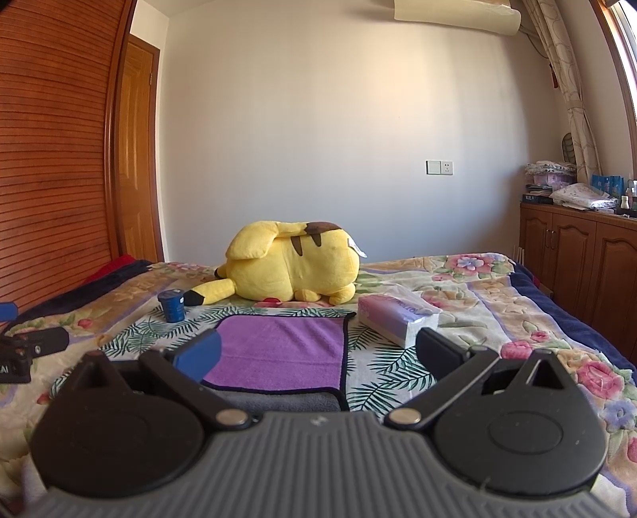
Please compare the surface at column 254, row 322 and the surface at column 392, row 360 and say which is nearer to the camera.

The surface at column 392, row 360.

I want to know how far the leaf-patterned sheet at column 382, row 358 is from the camera.

0.464 metres.

Between the surface at column 233, row 360 and the surface at column 232, row 471, which is at greater depth?

The surface at column 233, row 360.

How distant is the surface at column 254, row 322 from the surface at column 233, row 360?

0.152 metres.

So is the surface at column 349, row 44 further from the camera than 0.76 metres, would you say? Yes or no?

Yes.

What's the distance to the surface at column 134, row 96 from the camera position?

1.447 metres.

In this picture, how far from the camera is the surface at column 402, row 142?

1.585 metres.

